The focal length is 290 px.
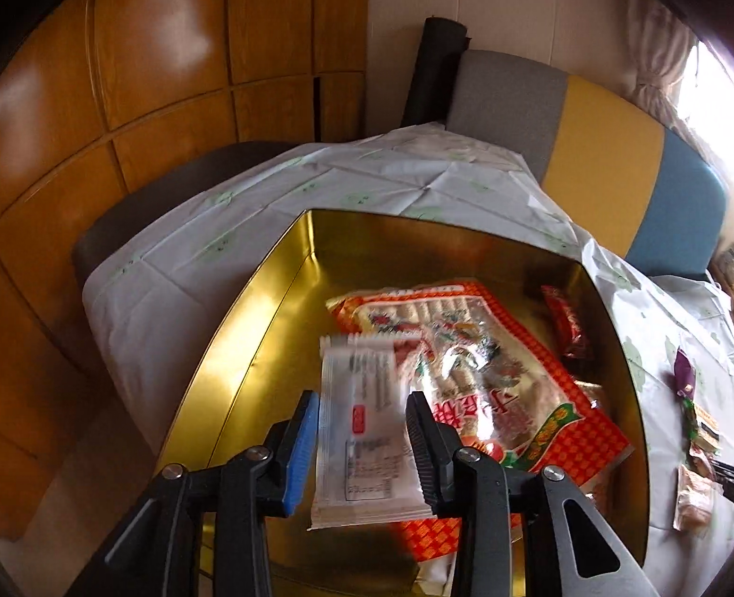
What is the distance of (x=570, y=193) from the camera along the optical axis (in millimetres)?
717

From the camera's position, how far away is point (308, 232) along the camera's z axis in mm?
261

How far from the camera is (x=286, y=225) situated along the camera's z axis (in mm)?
331

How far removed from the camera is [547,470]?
5.9 centimetres

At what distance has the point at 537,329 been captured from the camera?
0.739ft

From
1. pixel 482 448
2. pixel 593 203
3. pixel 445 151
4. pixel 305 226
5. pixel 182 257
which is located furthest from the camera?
pixel 593 203

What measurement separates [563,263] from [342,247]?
0.215 meters

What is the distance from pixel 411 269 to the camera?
271 mm

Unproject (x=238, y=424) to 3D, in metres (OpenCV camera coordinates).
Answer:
(-0.084, 0.080, 0.162)

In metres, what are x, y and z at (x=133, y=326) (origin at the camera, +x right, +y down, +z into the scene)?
(-0.228, 0.022, 0.215)

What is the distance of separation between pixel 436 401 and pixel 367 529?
8.5 centimetres

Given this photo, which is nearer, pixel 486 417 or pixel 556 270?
pixel 486 417

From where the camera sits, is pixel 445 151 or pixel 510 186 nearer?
pixel 510 186

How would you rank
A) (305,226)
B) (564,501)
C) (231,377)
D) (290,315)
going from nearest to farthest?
1. (564,501)
2. (231,377)
3. (290,315)
4. (305,226)

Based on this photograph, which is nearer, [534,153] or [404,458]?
[404,458]

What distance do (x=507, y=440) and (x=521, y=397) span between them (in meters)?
0.030

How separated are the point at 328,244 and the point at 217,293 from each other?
116 mm

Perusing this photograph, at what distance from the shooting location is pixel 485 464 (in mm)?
66

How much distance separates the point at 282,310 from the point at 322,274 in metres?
0.054

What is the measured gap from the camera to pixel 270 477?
0.216 ft

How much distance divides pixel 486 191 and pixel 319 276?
324 millimetres

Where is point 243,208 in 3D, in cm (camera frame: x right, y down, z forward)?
(-16.9, -12.6, 36.3)

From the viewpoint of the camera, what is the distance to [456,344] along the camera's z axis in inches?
7.49
